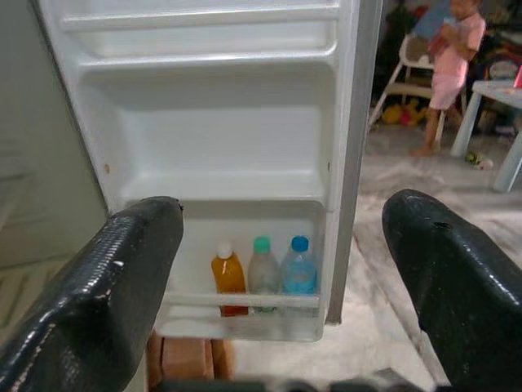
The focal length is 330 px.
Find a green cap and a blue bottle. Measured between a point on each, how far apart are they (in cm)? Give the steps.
Green cap: at (262, 244), depth: about 59.1 cm
Blue bottle: at (299, 268), depth: about 59.4 cm
Gap across the image: about 7.9 cm
Depth gap = 59.4 - 59.1 = 0.3 cm
Straight-line distance = sqrt(gap across the image^2 + depth gap^2) = sqrt(7.9^2 + 0.3^2) = 7.9 cm
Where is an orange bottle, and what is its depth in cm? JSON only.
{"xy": [228, 276], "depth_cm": 62.2}
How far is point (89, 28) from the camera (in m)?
0.429
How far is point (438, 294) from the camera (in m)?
0.074
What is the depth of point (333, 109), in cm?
44.1
